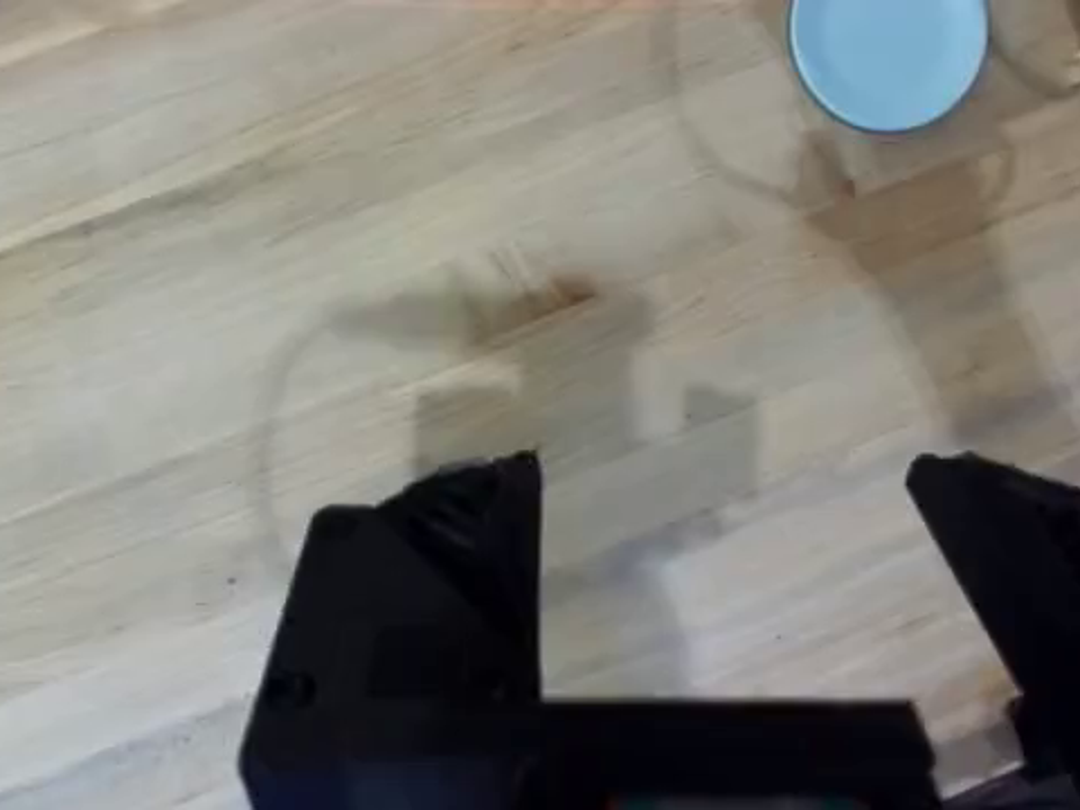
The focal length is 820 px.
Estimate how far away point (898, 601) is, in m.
0.49
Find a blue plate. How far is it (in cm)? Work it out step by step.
Position in the image: (889, 55)
Edges: (797, 66), (979, 66)
Apparent size = 979 - 797 = 182 px
True size: about 10.7 cm
Distance from the camera = focal length * true size / apparent size = 820 * 10.7 / 182 = 48.2 cm
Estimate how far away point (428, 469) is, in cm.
46.6
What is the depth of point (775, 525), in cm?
48.2
